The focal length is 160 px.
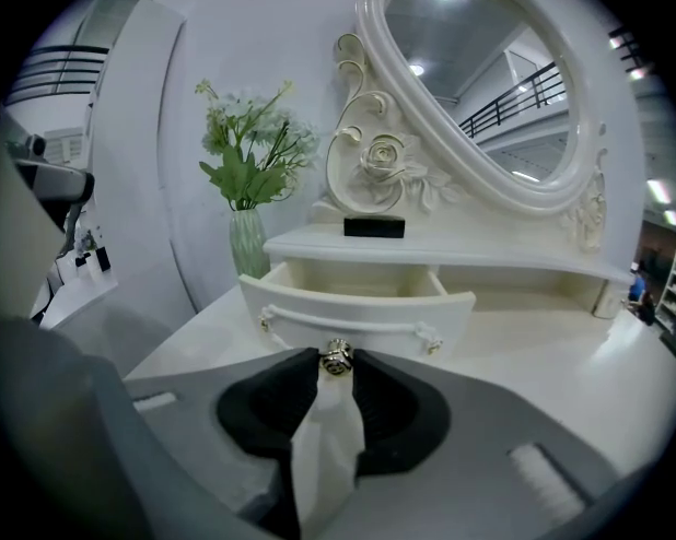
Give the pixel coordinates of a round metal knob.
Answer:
[336,357]

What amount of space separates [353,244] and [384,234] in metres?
0.039

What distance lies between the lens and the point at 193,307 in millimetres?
595

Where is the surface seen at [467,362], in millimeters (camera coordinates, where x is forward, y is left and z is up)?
(125, -127, -91)

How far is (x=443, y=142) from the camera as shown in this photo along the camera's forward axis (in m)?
0.175

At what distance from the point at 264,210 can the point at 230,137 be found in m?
0.181

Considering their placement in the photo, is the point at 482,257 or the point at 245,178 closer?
the point at 482,257

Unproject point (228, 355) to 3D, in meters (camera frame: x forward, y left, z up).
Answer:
(0.143, 0.115, -0.090)

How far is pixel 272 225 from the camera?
1.148 ft

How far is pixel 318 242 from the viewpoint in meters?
0.165

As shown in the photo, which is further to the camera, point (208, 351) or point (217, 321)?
point (217, 321)

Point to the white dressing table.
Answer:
(555, 367)

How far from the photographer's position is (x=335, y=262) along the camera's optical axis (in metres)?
0.164

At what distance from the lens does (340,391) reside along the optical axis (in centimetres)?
12.0

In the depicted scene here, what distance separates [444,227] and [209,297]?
764mm

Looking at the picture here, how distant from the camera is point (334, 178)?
0.235 meters

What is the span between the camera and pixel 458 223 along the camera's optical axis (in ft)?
0.742

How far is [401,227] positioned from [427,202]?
11.3cm
